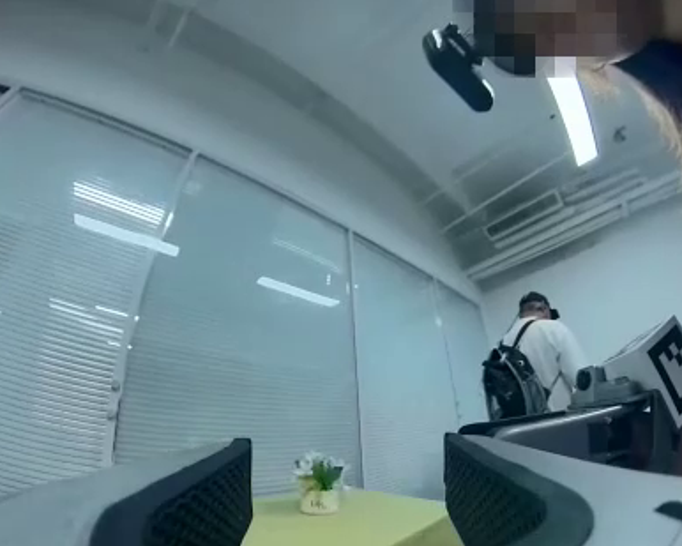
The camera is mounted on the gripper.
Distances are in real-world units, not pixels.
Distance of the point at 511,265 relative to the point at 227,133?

It comes to 10.2 feet.

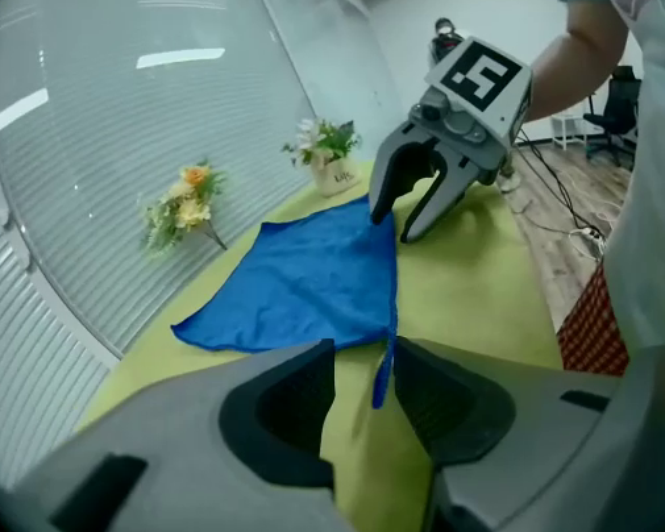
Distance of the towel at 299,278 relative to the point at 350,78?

It comes to 5.2 feet.

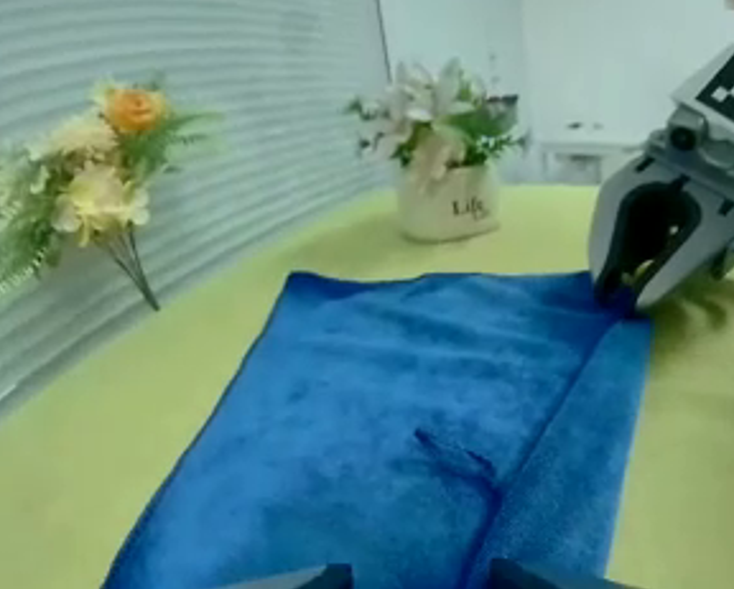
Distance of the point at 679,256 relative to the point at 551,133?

It comes to 8.0 feet.

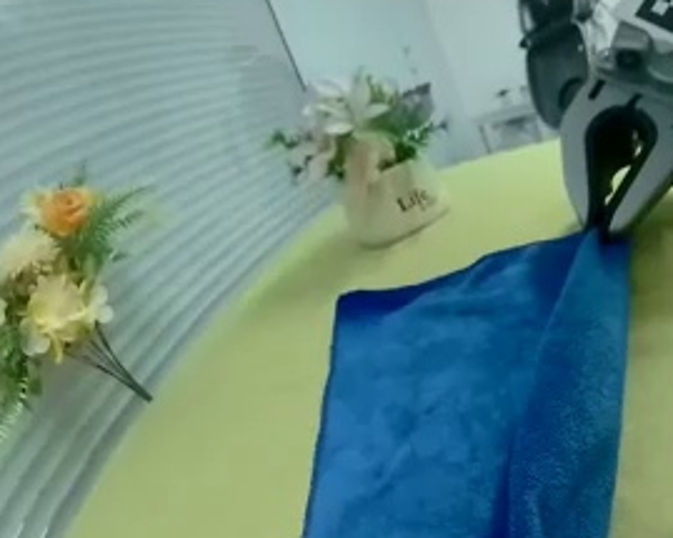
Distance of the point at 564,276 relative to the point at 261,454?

It comes to 0.7 feet.

